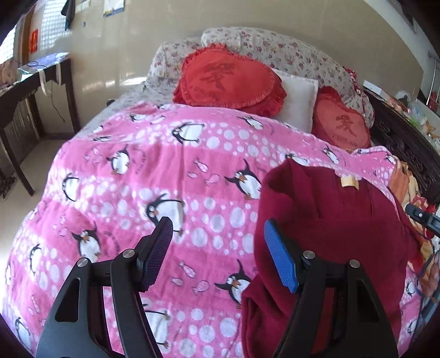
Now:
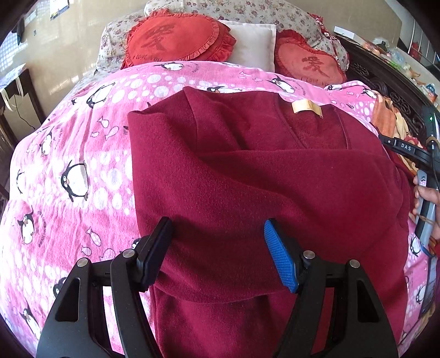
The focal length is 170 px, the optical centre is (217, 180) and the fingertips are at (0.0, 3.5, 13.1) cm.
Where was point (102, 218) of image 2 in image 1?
[200, 255]
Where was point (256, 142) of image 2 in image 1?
[325, 211]
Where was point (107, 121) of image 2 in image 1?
[206, 166]
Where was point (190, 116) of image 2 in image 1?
[292, 187]
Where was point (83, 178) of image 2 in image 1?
[179, 214]
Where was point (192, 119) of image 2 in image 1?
[293, 190]
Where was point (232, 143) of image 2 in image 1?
[314, 212]
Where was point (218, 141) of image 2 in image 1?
[307, 210]
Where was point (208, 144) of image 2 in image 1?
[301, 211]
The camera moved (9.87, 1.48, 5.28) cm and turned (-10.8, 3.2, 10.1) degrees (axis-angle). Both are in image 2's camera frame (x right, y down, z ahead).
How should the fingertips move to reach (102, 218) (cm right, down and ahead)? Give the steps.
Same point in image 1: (200, 255)
Lens distortion: too large to triangulate
Estimated depth ~ 14.0 cm
Right of the camera ~ -11.6 cm
Down from the camera ~ 3.9 cm
Offset = (right, down, depth) - fingertips = (-11.6, 3.9, 14.0) - (0.0, 3.5, 13.1) = (-11.6, 0.4, 0.9) cm
If I closed now, would that point be between the fingertips? no
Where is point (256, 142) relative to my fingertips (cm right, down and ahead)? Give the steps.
Same point in image 1: (325, 211)
Lens distortion: too large to triangulate
Estimated depth ~ 14.8 cm
Right of the camera = (x - centre x) * depth / focal length = (256 - 217) * 14.8 / 170 = 3.4 cm
Down from the camera = (y - centre y) * depth / focal length = (142 - 180) * 14.8 / 170 = -3.3 cm
Offset = (right, down, depth) - fingertips = (3.4, -3.3, 14.8) - (0.0, 3.5, 13.1) = (3.4, -6.8, 1.7) cm
If I closed now, would that point be between the fingertips? no
